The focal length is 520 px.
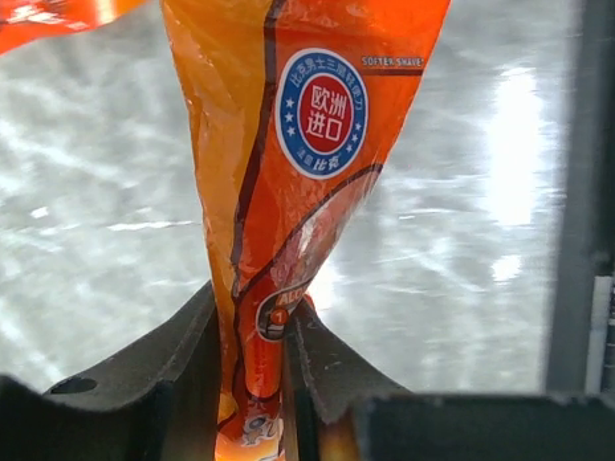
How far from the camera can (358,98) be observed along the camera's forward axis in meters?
0.103

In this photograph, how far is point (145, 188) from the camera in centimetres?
25.4

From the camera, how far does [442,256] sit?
9.75 inches

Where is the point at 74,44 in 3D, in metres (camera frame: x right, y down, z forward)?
(-0.107, -0.086, 0.231)

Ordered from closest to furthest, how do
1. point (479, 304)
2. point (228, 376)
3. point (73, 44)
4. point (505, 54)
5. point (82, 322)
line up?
1. point (228, 376)
2. point (505, 54)
3. point (73, 44)
4. point (479, 304)
5. point (82, 322)

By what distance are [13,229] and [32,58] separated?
0.312ft

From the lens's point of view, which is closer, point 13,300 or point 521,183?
point 521,183

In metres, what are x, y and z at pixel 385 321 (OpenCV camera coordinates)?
(0.039, 0.046, 0.265)

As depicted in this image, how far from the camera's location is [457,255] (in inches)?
9.70

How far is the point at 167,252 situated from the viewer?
0.874ft

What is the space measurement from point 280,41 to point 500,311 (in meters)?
0.203

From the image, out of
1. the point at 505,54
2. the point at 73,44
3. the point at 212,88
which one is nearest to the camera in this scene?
the point at 212,88

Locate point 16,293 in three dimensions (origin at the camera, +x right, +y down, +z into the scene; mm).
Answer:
(-170, 37, 291)

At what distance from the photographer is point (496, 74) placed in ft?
0.703

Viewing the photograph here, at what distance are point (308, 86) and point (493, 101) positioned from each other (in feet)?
0.484

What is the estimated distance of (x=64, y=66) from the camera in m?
0.236

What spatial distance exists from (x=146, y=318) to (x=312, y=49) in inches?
8.90

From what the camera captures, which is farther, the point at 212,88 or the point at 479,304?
the point at 479,304

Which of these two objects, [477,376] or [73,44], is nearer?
[73,44]

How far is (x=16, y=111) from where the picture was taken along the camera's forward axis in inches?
9.75

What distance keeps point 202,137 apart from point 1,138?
0.211 metres

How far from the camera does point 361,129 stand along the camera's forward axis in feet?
0.346

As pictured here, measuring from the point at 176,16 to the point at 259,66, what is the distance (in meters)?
0.017
